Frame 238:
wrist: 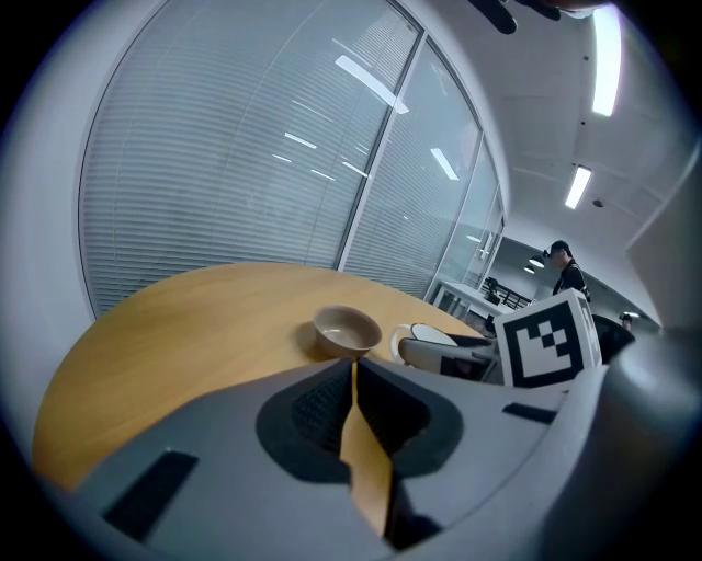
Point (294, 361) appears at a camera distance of 21.5 centimeters.
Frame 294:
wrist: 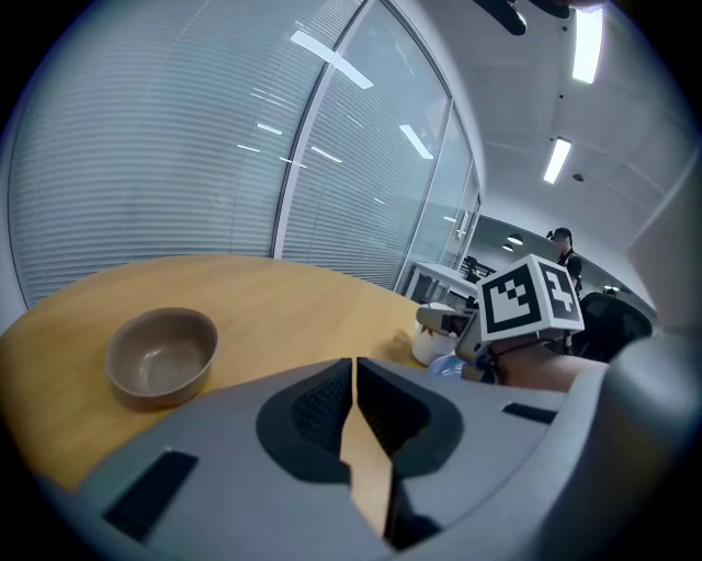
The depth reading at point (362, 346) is 26.3 centimeters.
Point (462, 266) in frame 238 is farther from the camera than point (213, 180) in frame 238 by 152.9 centimeters.
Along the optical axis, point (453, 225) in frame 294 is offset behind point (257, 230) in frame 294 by 145.1 centimeters.
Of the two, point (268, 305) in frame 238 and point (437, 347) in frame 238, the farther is point (268, 305) in frame 238.
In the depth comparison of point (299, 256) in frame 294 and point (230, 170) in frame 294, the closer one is point (230, 170) in frame 294.
